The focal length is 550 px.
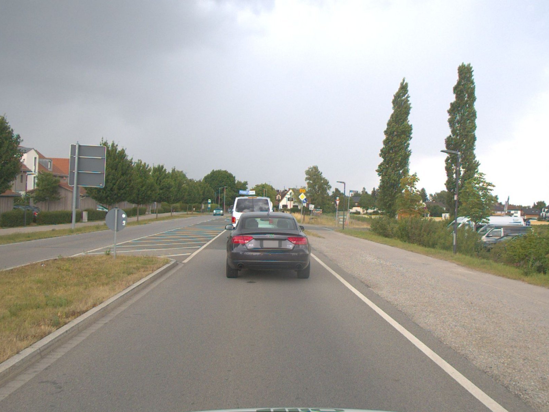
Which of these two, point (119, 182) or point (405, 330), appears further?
point (119, 182)

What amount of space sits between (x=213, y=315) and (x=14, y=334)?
2676 millimetres

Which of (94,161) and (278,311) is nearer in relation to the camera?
(278,311)

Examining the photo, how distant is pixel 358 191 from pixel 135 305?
42164 mm

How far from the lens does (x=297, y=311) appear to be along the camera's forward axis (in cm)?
807

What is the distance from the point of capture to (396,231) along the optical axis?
129 ft

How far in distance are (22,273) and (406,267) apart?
10.4 meters

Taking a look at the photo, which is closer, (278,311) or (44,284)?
(278,311)

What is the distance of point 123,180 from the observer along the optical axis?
50.6m

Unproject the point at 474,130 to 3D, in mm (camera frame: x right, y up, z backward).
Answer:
(21589, 7777, -59895)

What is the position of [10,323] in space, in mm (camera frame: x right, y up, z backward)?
(-3183, -1354, -6679)

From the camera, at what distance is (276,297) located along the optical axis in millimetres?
9339

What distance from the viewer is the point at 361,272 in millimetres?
13946

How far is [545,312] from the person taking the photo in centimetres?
959

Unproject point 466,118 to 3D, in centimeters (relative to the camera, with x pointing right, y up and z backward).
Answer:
(2056, 887, -5941)

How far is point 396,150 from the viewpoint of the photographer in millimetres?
59403

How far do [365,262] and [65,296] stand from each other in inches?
407

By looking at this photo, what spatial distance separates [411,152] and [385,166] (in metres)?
3.01

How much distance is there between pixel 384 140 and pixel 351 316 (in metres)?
53.7

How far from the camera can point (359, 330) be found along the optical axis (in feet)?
22.7

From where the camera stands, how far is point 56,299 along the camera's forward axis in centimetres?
789

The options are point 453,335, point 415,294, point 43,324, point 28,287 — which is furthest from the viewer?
point 415,294

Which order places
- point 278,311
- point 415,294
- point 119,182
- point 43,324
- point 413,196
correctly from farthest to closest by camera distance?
point 119,182, point 413,196, point 415,294, point 278,311, point 43,324
